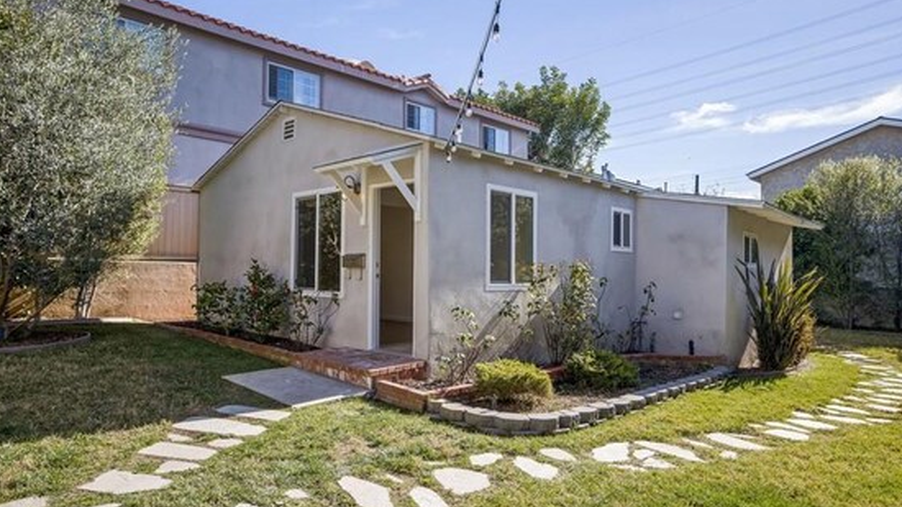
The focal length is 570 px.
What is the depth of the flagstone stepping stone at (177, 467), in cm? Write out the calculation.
Endpoints: (154, 471), (200, 465)
Actual size ≈ 34.8 cm
Size in the image = √((200 − 154)² + (471 − 465)²) = 46 px
Distance = focal length × actual size ÷ size in the image = 570 × 34.8 ÷ 46 = 431.2 cm
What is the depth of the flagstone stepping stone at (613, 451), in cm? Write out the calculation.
Endpoints: (591, 454), (629, 451)
Actual size ≈ 35.6 cm
Size in the image = √((629 − 591)² + (454 − 451)²) = 38 px
Distance = focal length × actual size ÷ size in the image = 570 × 35.6 ÷ 38 = 534.0 cm
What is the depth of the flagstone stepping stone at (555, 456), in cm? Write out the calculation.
Endpoints: (539, 449), (577, 460)
Actual size ≈ 35.5 cm
Size in the image = √((577 − 539)² + (460 − 449)²) = 40 px
Distance = focal length × actual size ÷ size in the image = 570 × 35.5 ÷ 40 = 505.9 cm
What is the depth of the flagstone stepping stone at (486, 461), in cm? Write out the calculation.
Endpoints: (469, 462), (503, 457)
Actual size ≈ 29.6 cm
Size in the image = √((503 − 469)² + (462 − 457)²) = 34 px
Distance = focal length × actual size ÷ size in the image = 570 × 29.6 ÷ 34 = 496.2 cm
